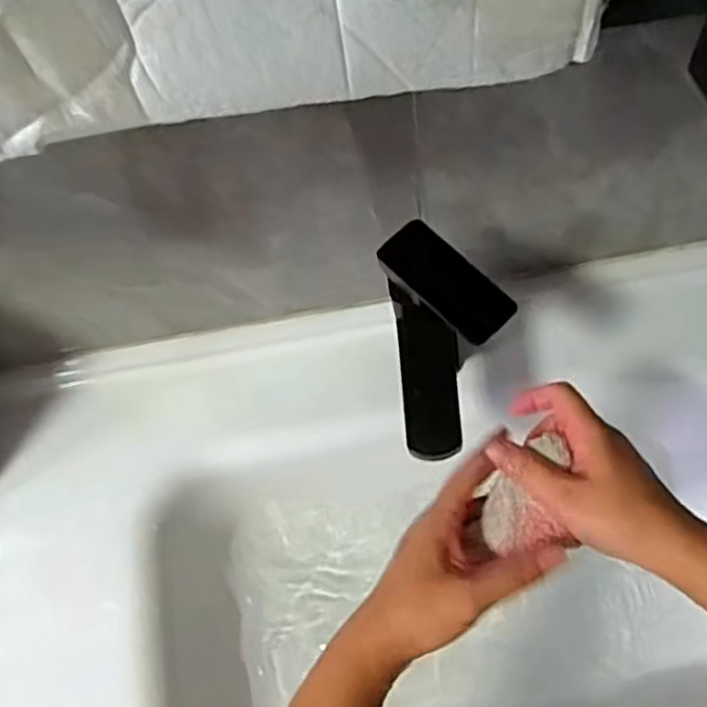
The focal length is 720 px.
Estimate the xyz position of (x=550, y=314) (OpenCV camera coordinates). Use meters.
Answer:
(0.182, -0.035, 0.649)

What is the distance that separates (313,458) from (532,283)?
265 mm

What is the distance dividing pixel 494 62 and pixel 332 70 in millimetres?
70

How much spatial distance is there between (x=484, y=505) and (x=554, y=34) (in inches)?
10.40

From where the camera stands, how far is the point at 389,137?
0.50 meters

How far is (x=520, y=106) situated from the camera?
49.3 centimetres

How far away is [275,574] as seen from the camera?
26.29 inches

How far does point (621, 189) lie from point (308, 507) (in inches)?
15.59

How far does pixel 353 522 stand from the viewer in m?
0.69

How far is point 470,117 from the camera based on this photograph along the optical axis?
49.1cm

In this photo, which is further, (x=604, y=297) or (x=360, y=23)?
(x=604, y=297)

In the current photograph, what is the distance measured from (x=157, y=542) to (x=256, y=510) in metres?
0.10

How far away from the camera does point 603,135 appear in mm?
516

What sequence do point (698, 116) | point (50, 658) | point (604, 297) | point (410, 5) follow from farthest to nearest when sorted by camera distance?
point (604, 297), point (50, 658), point (698, 116), point (410, 5)

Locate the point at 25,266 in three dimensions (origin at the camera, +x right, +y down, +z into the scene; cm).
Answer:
(-23.4, -6.0, 57.3)

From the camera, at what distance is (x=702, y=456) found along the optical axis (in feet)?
1.96

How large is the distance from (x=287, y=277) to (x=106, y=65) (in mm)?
330

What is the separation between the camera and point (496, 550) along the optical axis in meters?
0.42

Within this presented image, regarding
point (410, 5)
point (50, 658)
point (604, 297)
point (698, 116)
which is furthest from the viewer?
point (604, 297)

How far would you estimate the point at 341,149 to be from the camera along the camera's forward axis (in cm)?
50.8

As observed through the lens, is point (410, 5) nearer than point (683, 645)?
Yes

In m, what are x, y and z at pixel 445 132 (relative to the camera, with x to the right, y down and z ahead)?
(0.065, -0.149, 0.504)

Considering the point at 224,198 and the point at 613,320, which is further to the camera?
the point at 613,320
